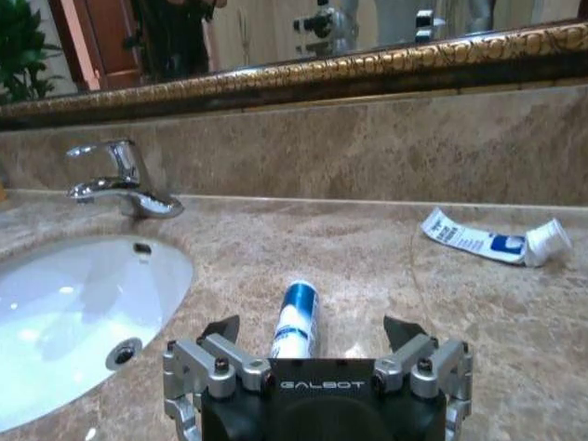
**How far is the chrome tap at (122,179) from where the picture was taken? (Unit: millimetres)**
~554 millimetres

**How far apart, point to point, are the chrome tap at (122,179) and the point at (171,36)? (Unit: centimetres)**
~110.5 centimetres

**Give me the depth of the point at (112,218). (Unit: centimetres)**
~64.5 centimetres

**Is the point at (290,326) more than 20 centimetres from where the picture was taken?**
Yes

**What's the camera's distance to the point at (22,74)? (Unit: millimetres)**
~1015 millimetres

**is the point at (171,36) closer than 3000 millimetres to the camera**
Yes

